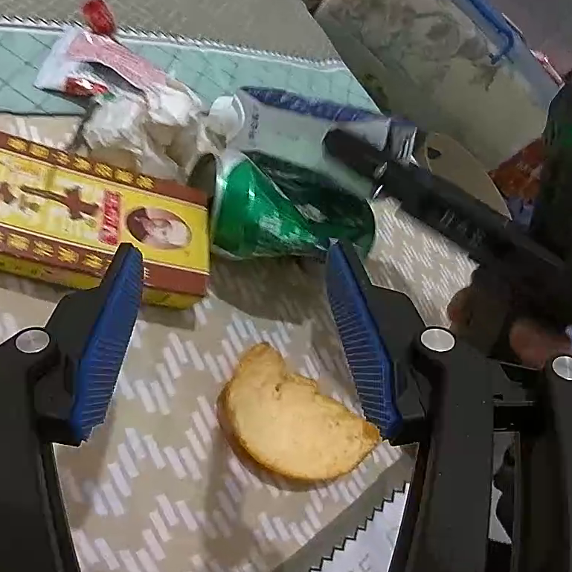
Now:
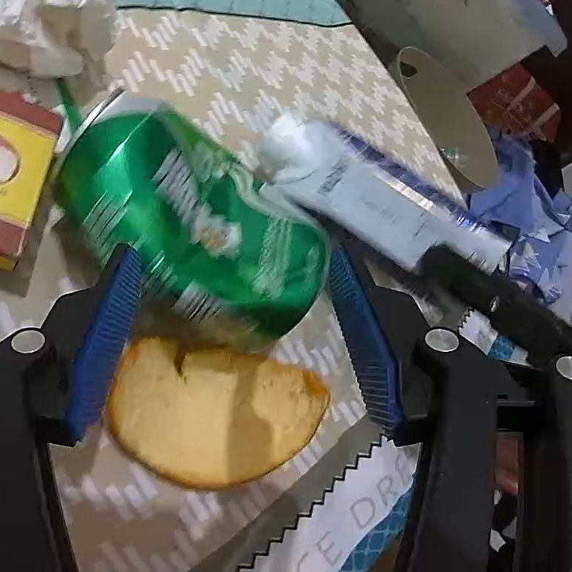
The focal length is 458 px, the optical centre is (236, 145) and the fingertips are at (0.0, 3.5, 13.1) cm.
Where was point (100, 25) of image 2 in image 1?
[192, 139]
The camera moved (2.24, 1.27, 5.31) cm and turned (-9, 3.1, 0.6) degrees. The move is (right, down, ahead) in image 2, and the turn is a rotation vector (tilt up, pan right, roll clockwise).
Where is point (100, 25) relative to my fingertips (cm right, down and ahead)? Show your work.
In image 1: (192, 139)
Lens distortion: too large to triangulate
Estimated depth ≈ 19.2 cm
Right of the camera ≈ -6.0 cm
Down from the camera ≈ -5.3 cm
Offset = (right, down, depth) − fingertips = (-6.0, -5.3, 19.2) − (0.0, 3.5, 13.1) = (-6.0, -8.8, 6.1) cm
Would closing now pinch that exact spot? no
